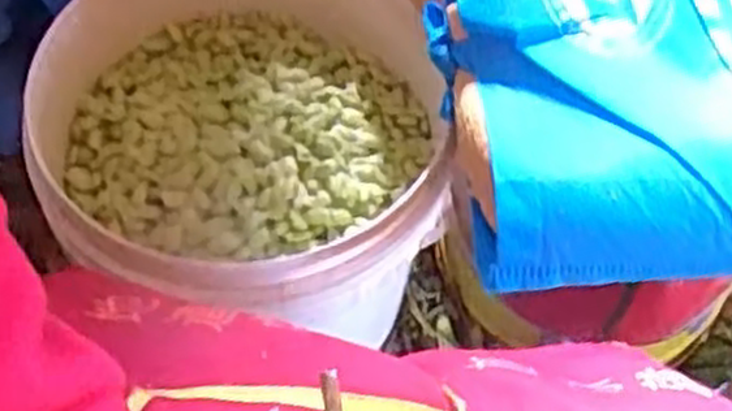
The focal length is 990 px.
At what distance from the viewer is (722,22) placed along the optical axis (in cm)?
59.3

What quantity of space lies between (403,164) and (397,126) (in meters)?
0.037

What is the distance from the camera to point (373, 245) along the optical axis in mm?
615

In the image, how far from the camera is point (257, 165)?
671 millimetres

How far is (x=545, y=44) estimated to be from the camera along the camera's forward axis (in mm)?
565

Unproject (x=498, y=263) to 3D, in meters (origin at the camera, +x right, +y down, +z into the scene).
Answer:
(0.072, 0.031, 0.535)

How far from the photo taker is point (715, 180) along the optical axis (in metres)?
0.527

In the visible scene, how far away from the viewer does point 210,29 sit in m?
0.752

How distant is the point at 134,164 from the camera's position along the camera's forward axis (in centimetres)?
68.4

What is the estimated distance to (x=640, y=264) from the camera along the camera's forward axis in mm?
545

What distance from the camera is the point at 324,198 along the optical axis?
2.175ft

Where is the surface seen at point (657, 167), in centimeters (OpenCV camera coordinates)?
(15.9, -2.1, 52.9)

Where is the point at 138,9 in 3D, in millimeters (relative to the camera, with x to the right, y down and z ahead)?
(-160, -140, 723)

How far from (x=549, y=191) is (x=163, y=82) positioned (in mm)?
321

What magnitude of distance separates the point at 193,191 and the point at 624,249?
0.931ft
